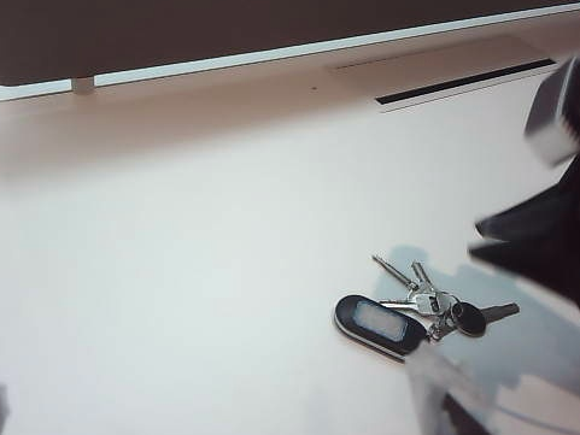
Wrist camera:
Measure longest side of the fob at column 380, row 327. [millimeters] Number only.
61
